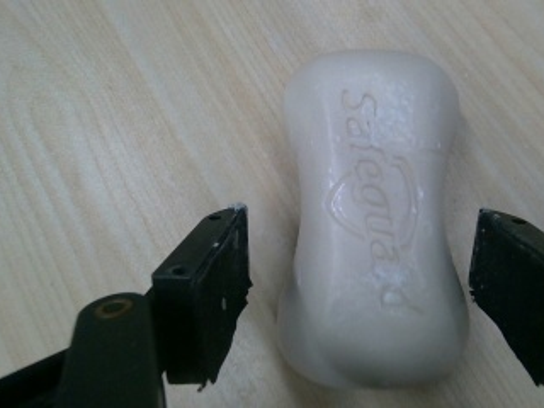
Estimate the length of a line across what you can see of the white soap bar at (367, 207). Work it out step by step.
Actual size ≈ 9.0 cm
Edges: (361, 49), (375, 386)
Size in the image = √((375 − 361)² + (386 − 49)²) = 337 px
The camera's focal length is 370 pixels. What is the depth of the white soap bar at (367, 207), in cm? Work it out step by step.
Distance from the camera = focal length × actual size ÷ size in the image = 370 × 9.0 ÷ 337 = 9.9 cm
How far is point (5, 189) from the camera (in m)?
0.123
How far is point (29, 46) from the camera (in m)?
0.130
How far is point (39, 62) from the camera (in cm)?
12.9
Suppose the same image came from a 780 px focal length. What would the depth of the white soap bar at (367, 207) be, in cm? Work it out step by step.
Distance from the camera = focal length × actual size ÷ size in the image = 780 × 9.0 ÷ 337 = 20.8 cm
